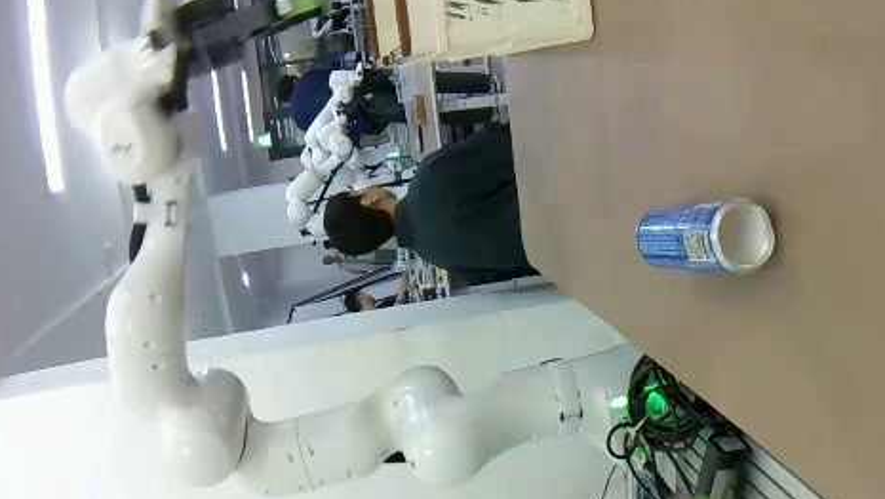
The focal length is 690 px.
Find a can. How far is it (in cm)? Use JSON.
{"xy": [727, 235], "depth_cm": 46.4}
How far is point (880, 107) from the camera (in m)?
0.324
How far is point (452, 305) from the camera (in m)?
2.023
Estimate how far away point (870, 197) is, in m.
0.349
